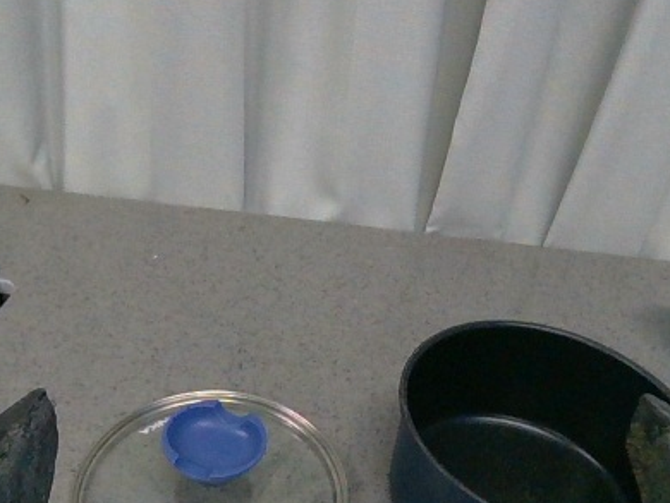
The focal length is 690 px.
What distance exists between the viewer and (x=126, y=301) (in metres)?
0.578

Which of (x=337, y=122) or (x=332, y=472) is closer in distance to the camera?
(x=332, y=472)

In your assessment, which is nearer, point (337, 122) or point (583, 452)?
point (583, 452)

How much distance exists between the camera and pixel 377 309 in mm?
608

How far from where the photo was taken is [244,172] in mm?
726

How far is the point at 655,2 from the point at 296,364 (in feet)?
1.383

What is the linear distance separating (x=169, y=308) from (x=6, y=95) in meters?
0.309

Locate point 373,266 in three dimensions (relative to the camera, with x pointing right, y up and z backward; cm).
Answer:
(3.6, -1.6, -67.2)

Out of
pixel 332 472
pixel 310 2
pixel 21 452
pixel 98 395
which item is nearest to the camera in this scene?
pixel 21 452

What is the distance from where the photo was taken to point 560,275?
2.278 ft

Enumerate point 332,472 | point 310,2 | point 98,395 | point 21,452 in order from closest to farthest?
point 21,452
point 332,472
point 98,395
point 310,2

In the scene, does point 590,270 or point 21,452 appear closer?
point 21,452

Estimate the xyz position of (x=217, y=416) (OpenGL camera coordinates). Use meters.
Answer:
(-0.070, -0.098, -0.399)

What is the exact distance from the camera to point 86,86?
677 millimetres

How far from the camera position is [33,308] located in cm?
55.9

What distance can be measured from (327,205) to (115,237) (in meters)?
0.221

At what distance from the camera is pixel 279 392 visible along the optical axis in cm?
50.1

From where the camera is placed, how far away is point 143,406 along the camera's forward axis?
0.472 metres

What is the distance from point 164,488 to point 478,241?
44.5 centimetres

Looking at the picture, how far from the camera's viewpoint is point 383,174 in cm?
70.3

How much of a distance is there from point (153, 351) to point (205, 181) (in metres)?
0.248

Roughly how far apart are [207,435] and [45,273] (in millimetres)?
298

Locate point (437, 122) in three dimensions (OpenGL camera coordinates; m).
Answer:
(0.097, 0.124, -0.684)
